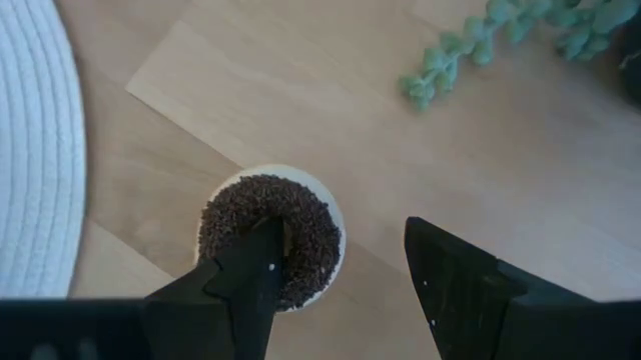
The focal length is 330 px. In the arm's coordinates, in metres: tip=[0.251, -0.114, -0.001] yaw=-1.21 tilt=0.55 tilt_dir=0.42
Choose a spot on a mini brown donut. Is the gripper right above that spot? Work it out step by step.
Mini brown donut: at (316, 235)
Where the gripper would land: (348, 233)
Error right in the picture ≈ -0.011 m
Error up in the picture ≈ -0.001 m
Picture right, in the arm's axes = (cos(yaw), sin(yaw)) = (cos(-1.21), sin(-1.21)) = (0.353, -0.936)
Picture up, in the arm's axes = (-sin(yaw), cos(yaw)) = (0.936, 0.353)
Move = error right · picture right + error up · picture up = -0.011 · (0.353, -0.936) + (-0.001) · (0.936, 0.353) = (-0.005, 0.010) m
Target = tip + move = (0.251, -0.114) + (-0.005, 0.010) = (0.246, -0.104) m
Length of the move = √((-0.005)² + 0.010²) = 0.011 m
Lined up (within 0.02 m)? 0.011 < 0.02, so yes
